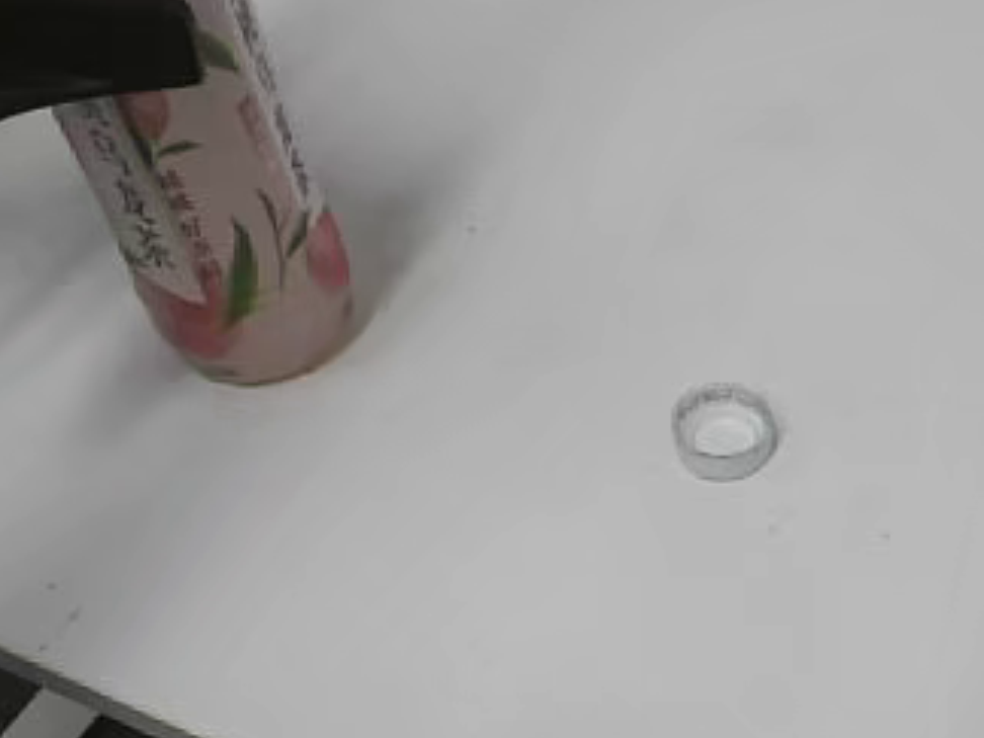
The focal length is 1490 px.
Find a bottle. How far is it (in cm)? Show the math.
Location: (183, 171)
Edge pixels: (76, 159), (269, 63)
Size in the image = √((269 − 76)² + (159 − 63)²) = 216 px
Real size ≈ 5.8 cm
Distance = focal length × real size / size in the image = 1490 × 5.8 / 216 = 40.0 cm
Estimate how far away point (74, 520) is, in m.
0.443
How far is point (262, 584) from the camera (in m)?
0.424
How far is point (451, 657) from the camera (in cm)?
40.5
